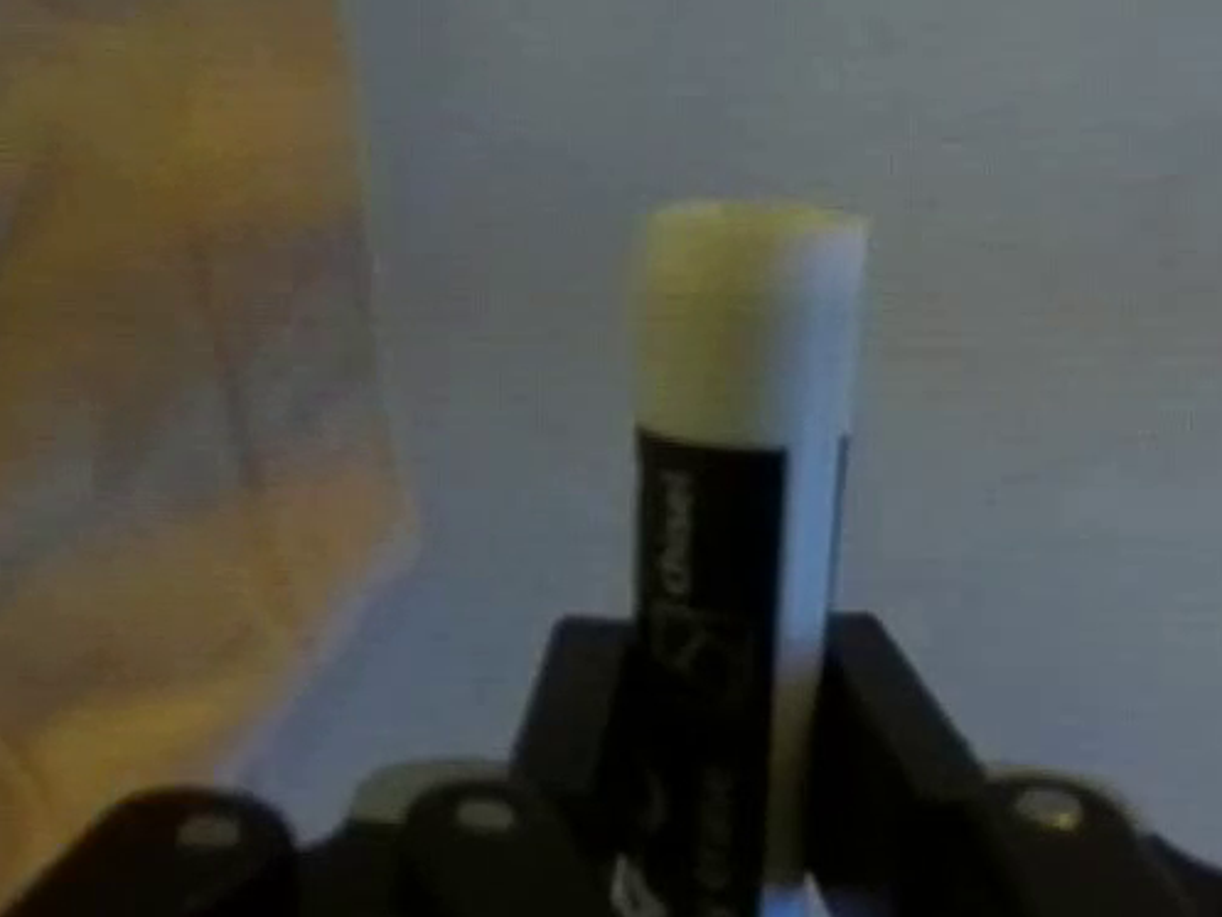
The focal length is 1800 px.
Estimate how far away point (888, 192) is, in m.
0.240
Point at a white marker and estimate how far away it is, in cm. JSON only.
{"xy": [748, 269], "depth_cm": 14.5}
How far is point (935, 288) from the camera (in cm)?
24.5
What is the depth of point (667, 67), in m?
0.234
